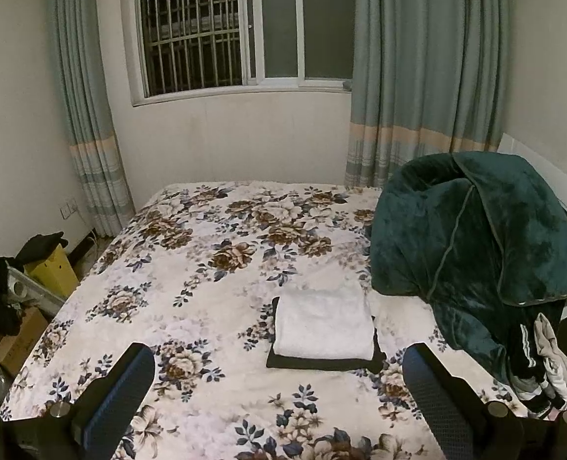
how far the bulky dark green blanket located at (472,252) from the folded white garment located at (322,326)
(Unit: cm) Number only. 43.4
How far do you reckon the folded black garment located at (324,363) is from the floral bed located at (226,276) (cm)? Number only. 36.6
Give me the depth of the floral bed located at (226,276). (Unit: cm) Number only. 79.9
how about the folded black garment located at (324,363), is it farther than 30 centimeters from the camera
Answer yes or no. yes
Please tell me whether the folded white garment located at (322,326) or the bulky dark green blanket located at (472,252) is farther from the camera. bulky dark green blanket
